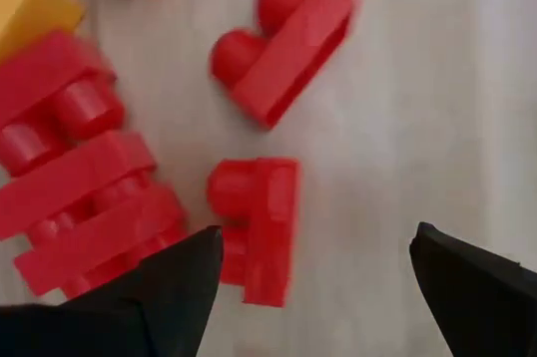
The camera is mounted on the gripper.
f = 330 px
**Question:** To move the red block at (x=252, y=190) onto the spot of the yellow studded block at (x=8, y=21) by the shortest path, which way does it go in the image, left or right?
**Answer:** left

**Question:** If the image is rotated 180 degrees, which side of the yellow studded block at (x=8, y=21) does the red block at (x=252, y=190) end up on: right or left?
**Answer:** left

